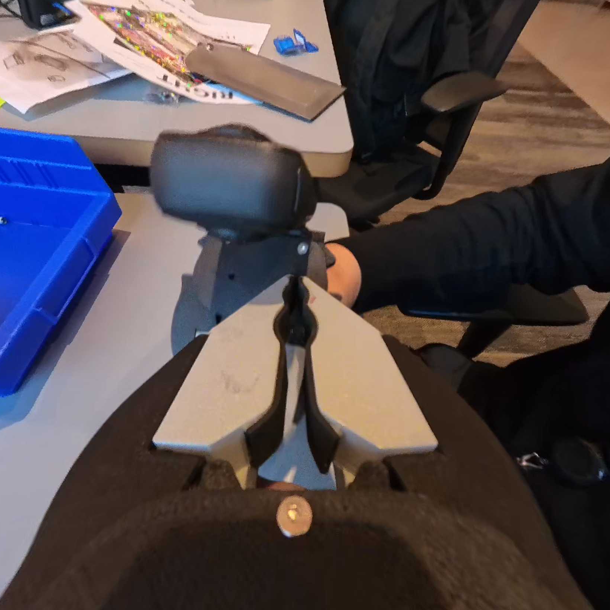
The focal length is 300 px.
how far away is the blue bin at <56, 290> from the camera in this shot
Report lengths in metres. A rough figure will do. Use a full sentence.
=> The blue bin at <56, 290> sits 0.24 metres from the camera.
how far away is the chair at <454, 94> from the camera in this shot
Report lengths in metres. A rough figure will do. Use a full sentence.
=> The chair at <454, 94> sits 0.61 metres from the camera.
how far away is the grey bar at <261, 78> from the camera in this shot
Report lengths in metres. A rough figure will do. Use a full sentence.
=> The grey bar at <261, 78> sits 0.41 metres from the camera.
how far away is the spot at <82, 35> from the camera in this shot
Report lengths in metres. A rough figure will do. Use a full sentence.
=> The spot at <82, 35> sits 0.33 metres from the camera.
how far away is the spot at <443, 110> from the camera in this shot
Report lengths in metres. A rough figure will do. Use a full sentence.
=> The spot at <443, 110> sits 0.59 metres from the camera.
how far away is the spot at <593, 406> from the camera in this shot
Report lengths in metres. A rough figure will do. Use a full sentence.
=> The spot at <593, 406> sits 0.23 metres from the camera.
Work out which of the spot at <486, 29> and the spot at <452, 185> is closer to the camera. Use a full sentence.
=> Between the spot at <486, 29> and the spot at <452, 185>, the one that comes first in depth is the spot at <486, 29>.
